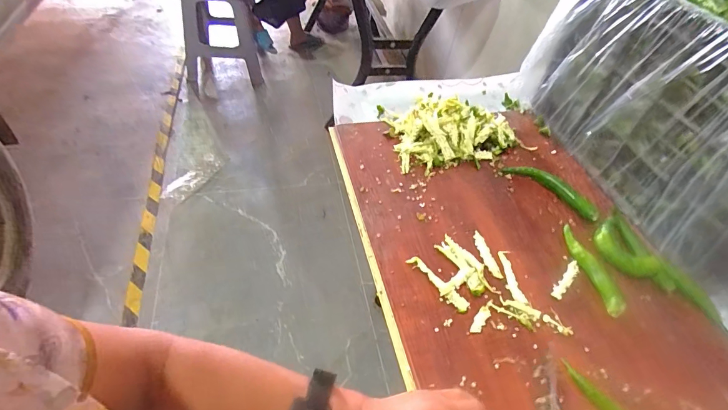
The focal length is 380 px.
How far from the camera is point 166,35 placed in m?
2.020

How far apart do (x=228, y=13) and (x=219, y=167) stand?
0.797 metres

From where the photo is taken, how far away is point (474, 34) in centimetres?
162.9

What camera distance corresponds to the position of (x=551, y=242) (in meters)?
0.529

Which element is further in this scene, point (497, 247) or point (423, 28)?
point (423, 28)

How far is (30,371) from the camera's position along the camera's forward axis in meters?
0.216

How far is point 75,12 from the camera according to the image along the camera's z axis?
2205 mm

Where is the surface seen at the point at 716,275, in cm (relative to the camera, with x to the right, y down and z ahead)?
(42.6, 8.5, 46.4)

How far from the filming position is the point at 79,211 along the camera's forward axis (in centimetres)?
131.8

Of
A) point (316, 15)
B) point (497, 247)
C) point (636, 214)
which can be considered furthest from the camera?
point (316, 15)

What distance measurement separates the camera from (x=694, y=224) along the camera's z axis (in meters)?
0.478

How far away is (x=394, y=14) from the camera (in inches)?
93.41

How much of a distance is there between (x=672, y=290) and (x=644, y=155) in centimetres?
18.8

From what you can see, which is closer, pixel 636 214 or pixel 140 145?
pixel 636 214

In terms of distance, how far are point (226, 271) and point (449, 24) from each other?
1.227 m

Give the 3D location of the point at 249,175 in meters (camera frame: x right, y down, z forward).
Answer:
(-0.453, -0.117, 1.518)

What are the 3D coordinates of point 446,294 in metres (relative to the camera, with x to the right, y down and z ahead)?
(0.097, 0.106, 0.456)

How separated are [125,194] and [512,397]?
4.730 feet

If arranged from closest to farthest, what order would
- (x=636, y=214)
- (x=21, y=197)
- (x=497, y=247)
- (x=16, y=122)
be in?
(x=497, y=247), (x=636, y=214), (x=21, y=197), (x=16, y=122)

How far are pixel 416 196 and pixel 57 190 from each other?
4.542ft

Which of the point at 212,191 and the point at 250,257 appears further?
the point at 212,191

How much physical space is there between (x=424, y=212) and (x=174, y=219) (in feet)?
3.695

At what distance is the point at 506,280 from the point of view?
480mm
